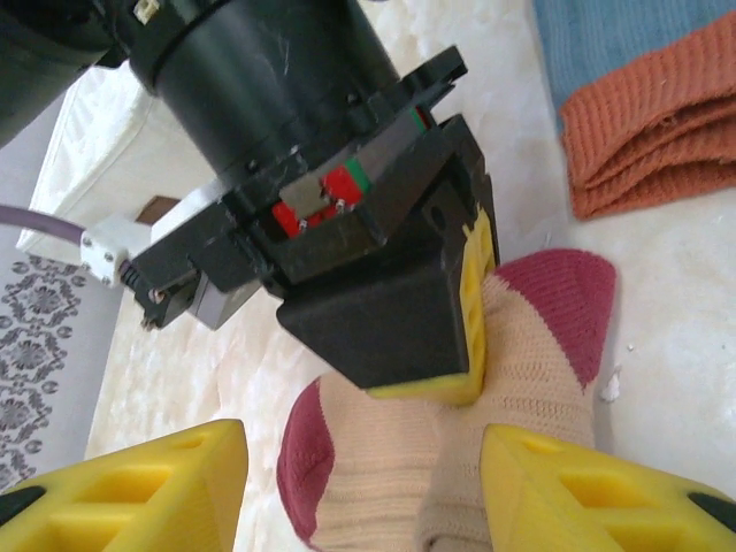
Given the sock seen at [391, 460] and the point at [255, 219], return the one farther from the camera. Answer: sock seen at [391, 460]
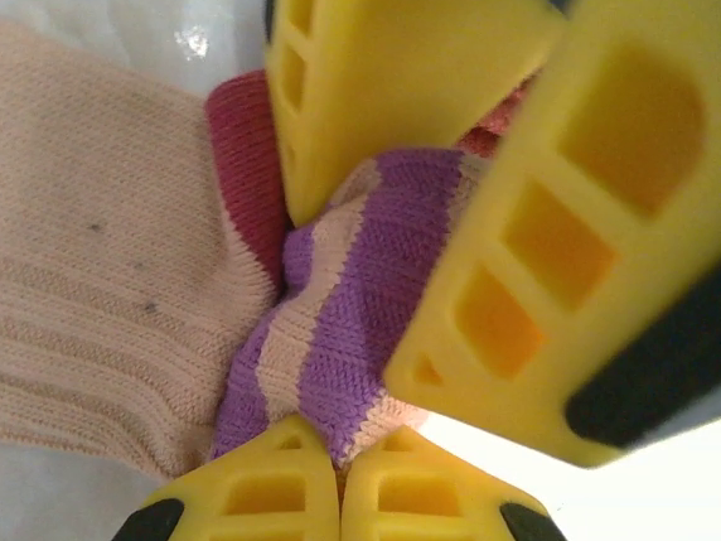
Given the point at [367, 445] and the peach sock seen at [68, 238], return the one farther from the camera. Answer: peach sock seen at [68, 238]
